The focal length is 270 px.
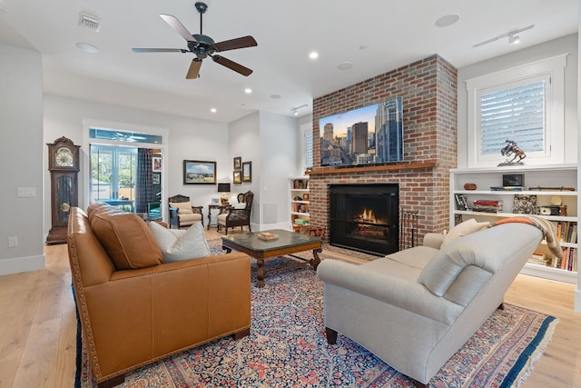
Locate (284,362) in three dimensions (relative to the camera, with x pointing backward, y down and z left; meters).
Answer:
(-1.74, 1.07, 0.04)

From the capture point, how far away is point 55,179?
206 inches

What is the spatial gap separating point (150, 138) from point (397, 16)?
6193 millimetres

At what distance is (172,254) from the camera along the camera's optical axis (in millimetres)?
1785

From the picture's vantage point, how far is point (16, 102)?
3.55 m

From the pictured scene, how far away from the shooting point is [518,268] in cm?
193

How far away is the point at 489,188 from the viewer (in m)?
3.79

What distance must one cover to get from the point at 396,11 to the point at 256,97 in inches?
130

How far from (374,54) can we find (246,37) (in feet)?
6.50

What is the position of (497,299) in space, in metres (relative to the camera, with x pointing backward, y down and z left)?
(-1.99, 0.76, -1.51)

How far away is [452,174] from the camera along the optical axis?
158 inches

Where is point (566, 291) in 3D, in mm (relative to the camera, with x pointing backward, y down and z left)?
(-2914, 1032, -2927)

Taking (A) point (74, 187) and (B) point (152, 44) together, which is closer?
(B) point (152, 44)

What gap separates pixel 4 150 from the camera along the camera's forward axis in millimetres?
3492

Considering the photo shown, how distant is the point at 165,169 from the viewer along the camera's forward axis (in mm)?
6848

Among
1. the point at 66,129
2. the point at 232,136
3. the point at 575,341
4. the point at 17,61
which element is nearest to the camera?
the point at 575,341

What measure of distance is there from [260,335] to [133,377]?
32.4 inches

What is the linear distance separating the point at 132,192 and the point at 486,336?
29.2ft

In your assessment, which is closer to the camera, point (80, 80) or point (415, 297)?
point (415, 297)

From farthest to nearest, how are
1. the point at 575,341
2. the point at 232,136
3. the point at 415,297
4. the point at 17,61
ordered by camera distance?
the point at 232,136, the point at 17,61, the point at 575,341, the point at 415,297

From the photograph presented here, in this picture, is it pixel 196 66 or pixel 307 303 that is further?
pixel 196 66

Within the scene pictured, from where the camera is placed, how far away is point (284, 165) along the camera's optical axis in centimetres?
703

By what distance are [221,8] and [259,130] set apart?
12.7ft
